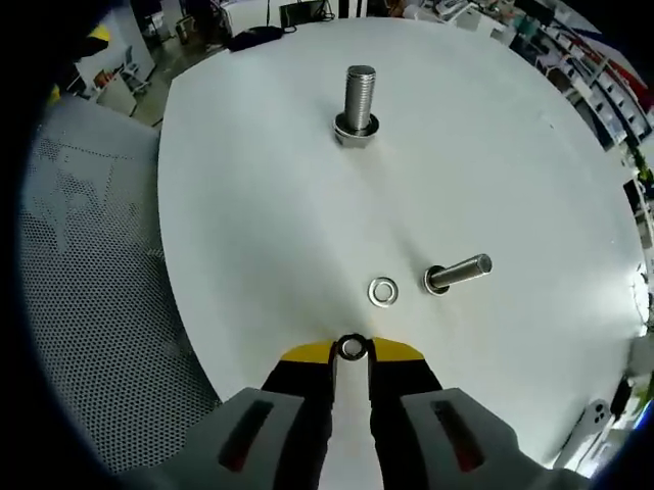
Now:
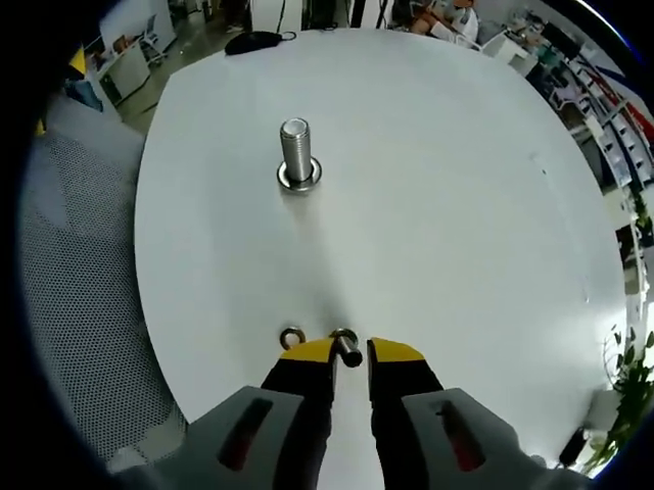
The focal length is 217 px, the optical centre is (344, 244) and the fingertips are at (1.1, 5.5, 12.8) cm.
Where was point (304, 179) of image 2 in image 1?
[362, 127]
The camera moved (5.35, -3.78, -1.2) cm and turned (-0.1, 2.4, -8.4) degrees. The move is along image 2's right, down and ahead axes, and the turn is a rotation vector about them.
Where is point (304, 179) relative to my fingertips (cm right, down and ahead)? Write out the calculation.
Same point in image 1: (362, 127)
Lens distortion: too large to triangulate
Depth by eye ≈ 16.2 cm
Right of the camera ≈ -3.1 cm
Down from the camera ≈ -5.1 cm
Offset = (right, down, depth) - fingertips = (-3.1, -5.1, 16.2) - (1.1, 5.5, 12.8) = (-4.2, -10.6, 3.4) cm
If I closed now, would that point be between the fingertips? no
